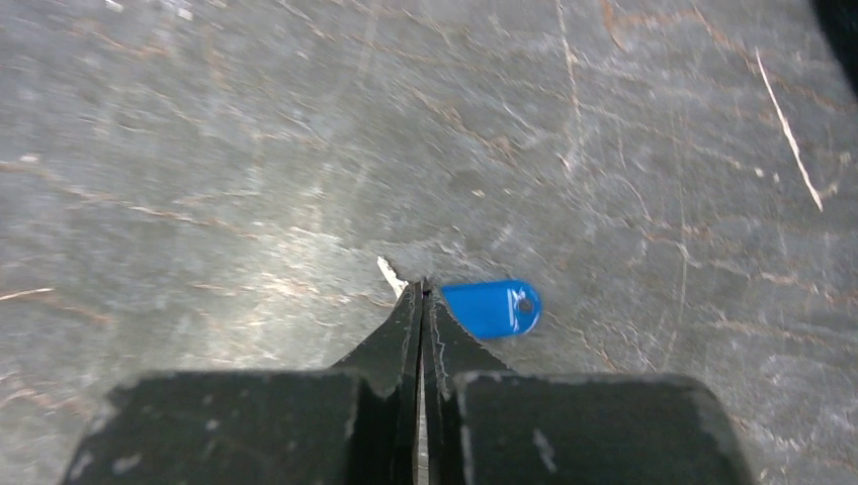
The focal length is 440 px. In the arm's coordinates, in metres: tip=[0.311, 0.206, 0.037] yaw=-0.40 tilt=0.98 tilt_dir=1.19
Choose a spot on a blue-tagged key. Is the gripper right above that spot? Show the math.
Blue-tagged key: pixel (496, 307)
Going straight down, the gripper lands at: (424, 291)
Gap right in the image ≈ 0.027 m
Gap up in the image ≈ -0.006 m
Image right, in the arm's axes = (cos(yaw), sin(yaw)) = (cos(-0.40), sin(-0.40)) = (0.921, -0.389)
Image up, in the arm's axes = (-sin(yaw), cos(yaw)) = (0.389, 0.921)
Move = gap right × image right + gap up × image up = 0.027 × (0.921, -0.389) + (-0.006) × (0.389, 0.921) = (0.023, -0.016) m
Target = tip + move = (0.311, 0.206) + (0.023, -0.016) = (0.334, 0.190) m
Distance to move = √(0.023² + (-0.016)²) = 0.028 m
Lined up (within 0.02 m)? 0.028 ≥ 0.02, so no
